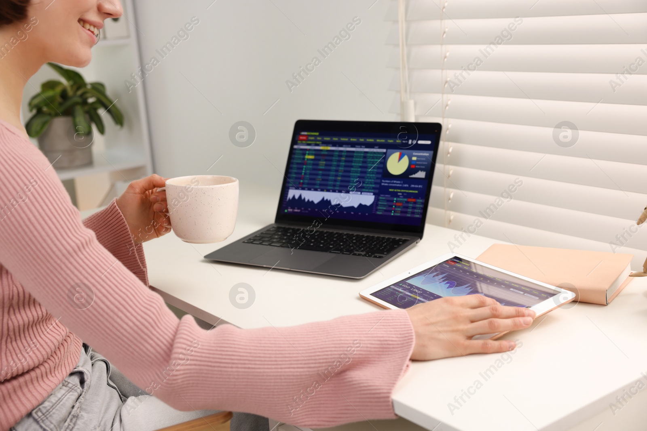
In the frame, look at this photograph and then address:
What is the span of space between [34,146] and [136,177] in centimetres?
159

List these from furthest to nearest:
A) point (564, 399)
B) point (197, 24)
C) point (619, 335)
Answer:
point (197, 24) → point (619, 335) → point (564, 399)

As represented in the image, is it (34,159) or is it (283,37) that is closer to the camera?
(34,159)

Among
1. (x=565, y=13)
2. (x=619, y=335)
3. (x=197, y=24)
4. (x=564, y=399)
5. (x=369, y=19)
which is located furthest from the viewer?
(x=197, y=24)

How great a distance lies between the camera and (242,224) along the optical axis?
4.16ft

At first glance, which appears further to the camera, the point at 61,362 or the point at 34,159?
the point at 61,362

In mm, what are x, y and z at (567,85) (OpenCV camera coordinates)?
(481, -255, 1052)

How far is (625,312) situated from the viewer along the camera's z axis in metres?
0.79

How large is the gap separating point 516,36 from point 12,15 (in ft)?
2.97

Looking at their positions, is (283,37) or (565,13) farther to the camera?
(283,37)

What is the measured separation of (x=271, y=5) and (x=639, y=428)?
1.38 metres

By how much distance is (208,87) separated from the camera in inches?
73.5

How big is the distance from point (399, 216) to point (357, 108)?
45cm

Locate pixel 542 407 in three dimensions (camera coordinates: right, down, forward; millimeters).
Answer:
(236, 207, 574)

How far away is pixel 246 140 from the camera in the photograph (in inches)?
69.6

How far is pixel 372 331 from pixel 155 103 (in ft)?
5.59

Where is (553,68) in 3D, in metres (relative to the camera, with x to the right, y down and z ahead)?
(0.46, -0.29, 1.06)

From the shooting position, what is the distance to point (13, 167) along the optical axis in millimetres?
580

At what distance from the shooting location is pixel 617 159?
1010 millimetres

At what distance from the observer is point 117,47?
2098mm

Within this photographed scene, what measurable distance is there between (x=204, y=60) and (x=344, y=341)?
1.46 m

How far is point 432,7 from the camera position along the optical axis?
1.22 metres

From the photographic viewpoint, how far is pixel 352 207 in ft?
3.82
